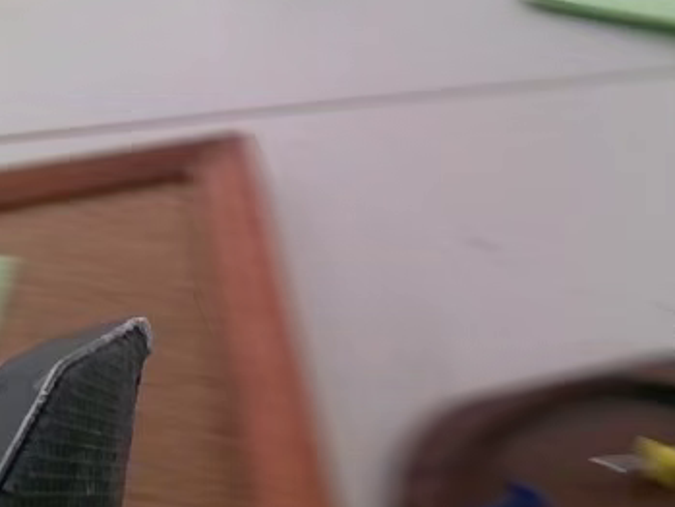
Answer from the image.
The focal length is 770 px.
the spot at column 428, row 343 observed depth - 19.0 centimeters
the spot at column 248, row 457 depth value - 15.6 centimeters
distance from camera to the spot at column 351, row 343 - 18.9 centimeters
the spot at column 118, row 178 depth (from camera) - 22.3 centimeters
